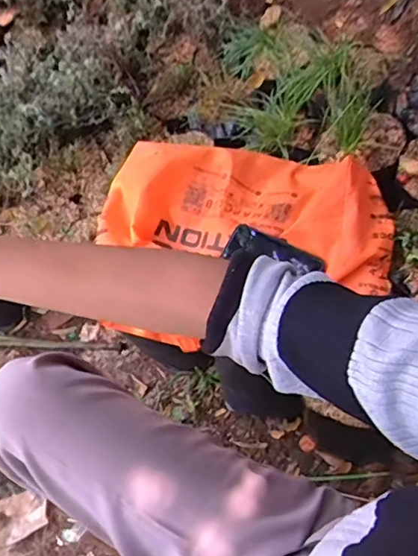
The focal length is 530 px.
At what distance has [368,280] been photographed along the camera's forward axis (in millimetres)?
765

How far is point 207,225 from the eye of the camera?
2.833ft

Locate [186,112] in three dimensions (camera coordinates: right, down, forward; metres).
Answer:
(-0.045, -0.326, 1.094)

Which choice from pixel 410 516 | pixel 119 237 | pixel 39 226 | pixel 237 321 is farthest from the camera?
pixel 39 226

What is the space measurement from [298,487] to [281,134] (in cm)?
65.3

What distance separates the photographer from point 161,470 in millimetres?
475

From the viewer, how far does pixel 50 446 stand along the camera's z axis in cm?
46.1

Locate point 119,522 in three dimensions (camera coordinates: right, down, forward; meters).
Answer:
(-0.084, 0.228, 0.481)

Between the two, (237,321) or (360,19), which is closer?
(237,321)

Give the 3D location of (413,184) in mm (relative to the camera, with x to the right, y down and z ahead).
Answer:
(326, -148, 867)

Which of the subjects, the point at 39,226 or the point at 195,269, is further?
the point at 39,226

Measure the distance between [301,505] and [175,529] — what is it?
0.432 feet

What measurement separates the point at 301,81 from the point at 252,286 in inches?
27.71

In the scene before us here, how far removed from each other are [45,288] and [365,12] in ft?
3.65

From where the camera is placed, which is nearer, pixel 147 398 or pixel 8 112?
pixel 147 398

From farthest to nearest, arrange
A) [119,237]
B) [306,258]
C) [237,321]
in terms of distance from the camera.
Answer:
[119,237], [306,258], [237,321]

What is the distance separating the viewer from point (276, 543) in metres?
0.49

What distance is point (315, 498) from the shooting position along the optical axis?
531 millimetres

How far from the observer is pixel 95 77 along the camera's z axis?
3.580ft

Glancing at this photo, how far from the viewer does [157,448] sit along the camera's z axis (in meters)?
0.48

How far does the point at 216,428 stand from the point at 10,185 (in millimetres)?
594

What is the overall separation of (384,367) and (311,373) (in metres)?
0.06

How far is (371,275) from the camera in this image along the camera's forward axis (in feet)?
2.50
